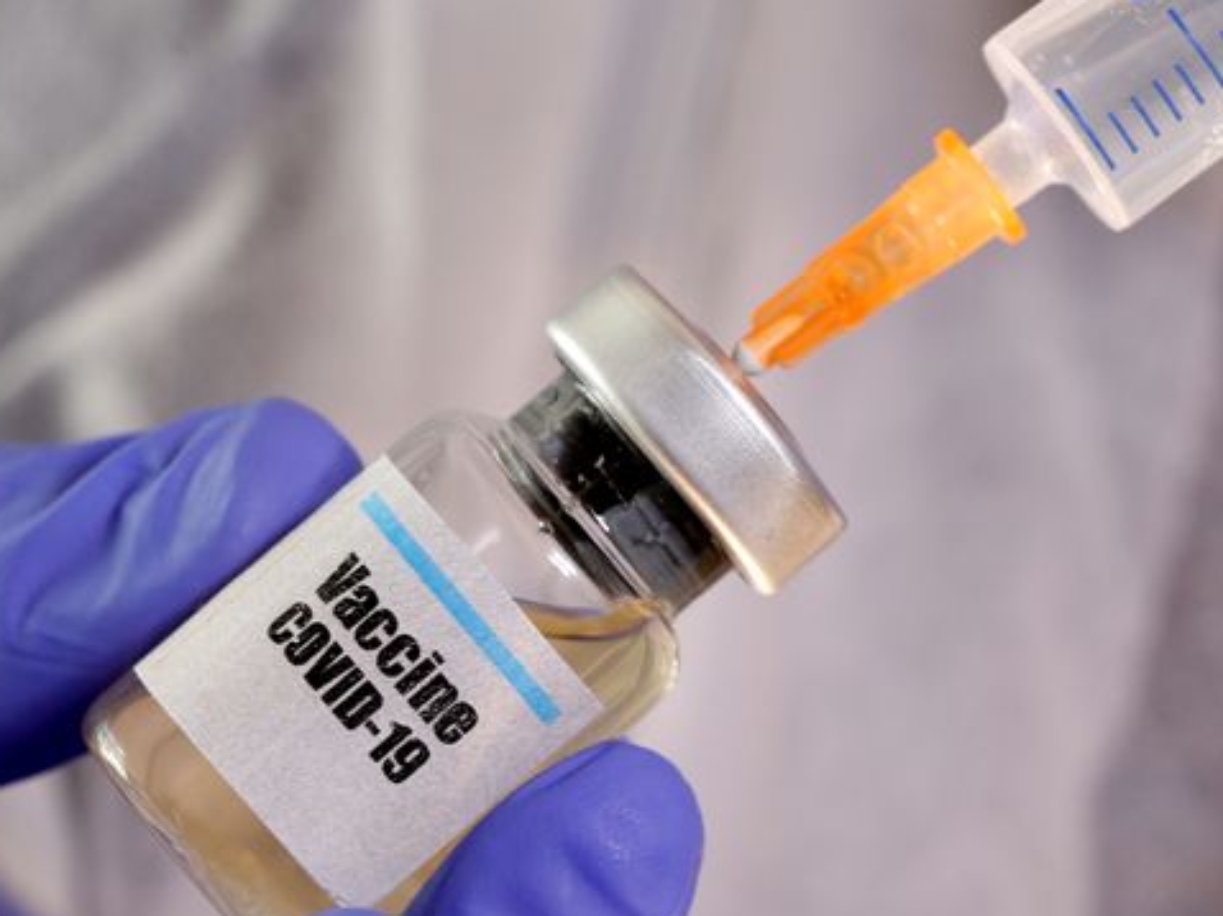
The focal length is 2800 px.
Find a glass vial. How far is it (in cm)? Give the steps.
Pixel: (461, 617)
Endpoints: (170, 843), (753, 392)
Span in pixels = √((753 - 170)² + (843 - 392)²) = 737 px
True span ≈ 4.2 cm
Distance = focal length · true span / span in pixels = 2800 · 4.2 / 737 = 16.0 cm
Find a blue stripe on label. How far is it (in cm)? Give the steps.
Pixel: (459, 607)
Endpoints: (367, 495), (556, 720)
Span in pixels = √((556 - 367)² + (720 - 495)²) = 294 px
True span ≈ 1.7 cm
Distance = focal length · true span / span in pixels = 2800 · 1.7 / 294 = 16.2 cm
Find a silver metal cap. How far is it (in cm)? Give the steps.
Pixel: (699, 426)
Endpoints: (587, 292), (809, 559)
Span in pixels = √((809 - 587)² + (559 - 292)²) = 347 px
True span ≈ 2.0 cm
Distance = focal length · true span / span in pixels = 2800 · 2.0 / 347 = 16.1 cm
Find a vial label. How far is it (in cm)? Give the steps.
Pixel: (369, 689)
Endpoints: (180, 628), (569, 740)
Span in pixels = √((569 - 180)² + (740 - 628)²) = 405 px
True span ≈ 2.3 cm
Distance = focal length · true span / span in pixels = 2800 · 2.3 / 405 = 15.9 cm
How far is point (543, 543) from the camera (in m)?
0.170
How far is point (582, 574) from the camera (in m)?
0.169
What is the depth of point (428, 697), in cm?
15.8
